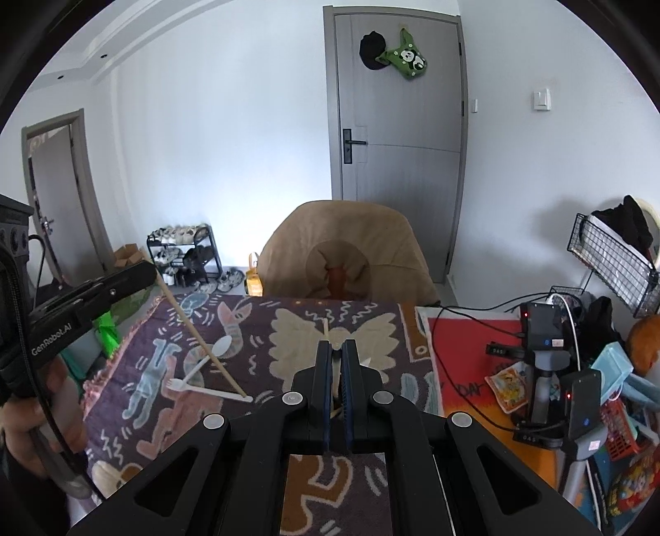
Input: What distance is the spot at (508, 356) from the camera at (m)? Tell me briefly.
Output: The estimated depth of the spot at (508, 356) from the camera is 0.35 m.
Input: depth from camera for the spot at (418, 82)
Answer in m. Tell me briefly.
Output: The distance from the camera to the spot at (418, 82) is 1.14 m.
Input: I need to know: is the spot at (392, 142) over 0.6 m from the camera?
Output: Yep
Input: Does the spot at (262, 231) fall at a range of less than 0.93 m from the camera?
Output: Nope
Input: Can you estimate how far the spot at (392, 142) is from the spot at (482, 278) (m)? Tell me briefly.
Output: Straight-line distance, the spot at (482, 278) to the spot at (392, 142): 0.99 m.
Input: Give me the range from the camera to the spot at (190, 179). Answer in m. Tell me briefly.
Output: The spot at (190, 179) has a depth from the camera of 1.66 m.
